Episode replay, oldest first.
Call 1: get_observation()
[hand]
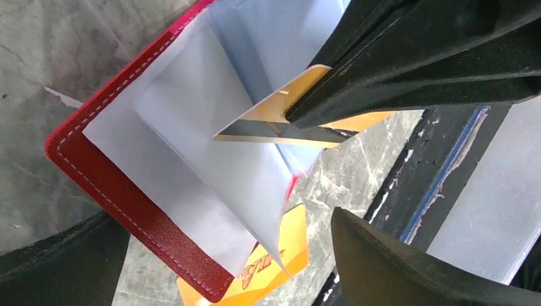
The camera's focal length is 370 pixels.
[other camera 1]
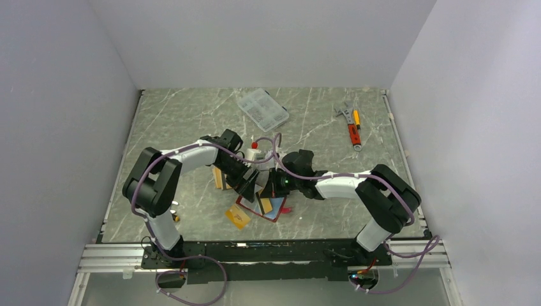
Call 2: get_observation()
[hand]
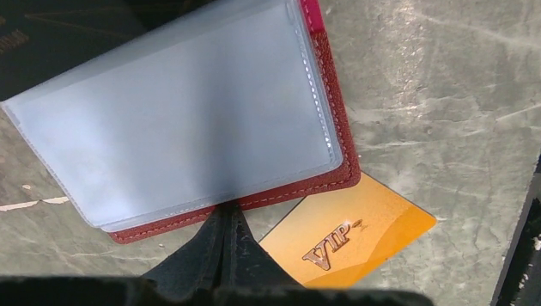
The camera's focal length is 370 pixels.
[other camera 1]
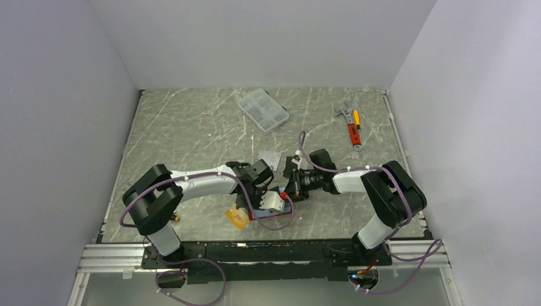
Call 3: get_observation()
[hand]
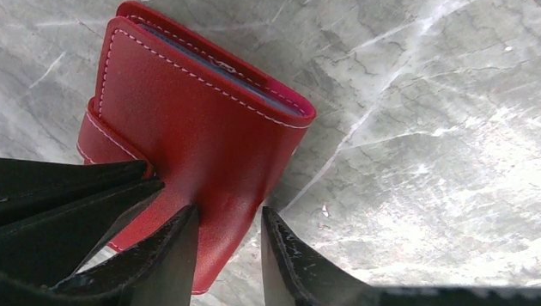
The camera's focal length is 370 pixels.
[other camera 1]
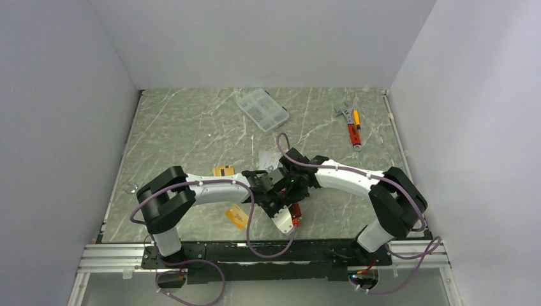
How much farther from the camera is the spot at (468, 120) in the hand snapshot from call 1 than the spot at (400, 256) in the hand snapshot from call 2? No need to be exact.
14 cm
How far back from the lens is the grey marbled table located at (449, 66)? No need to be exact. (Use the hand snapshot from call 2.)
12 cm
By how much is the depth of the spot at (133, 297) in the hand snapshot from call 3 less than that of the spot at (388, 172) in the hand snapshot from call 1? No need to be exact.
21 cm
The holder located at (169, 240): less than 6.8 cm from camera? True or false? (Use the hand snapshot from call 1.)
false
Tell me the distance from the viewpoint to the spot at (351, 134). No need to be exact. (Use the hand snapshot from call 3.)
13 cm
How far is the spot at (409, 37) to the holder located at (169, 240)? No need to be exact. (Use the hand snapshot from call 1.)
10 cm
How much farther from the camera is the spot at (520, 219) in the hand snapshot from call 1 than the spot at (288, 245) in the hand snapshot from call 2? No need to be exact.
38 cm
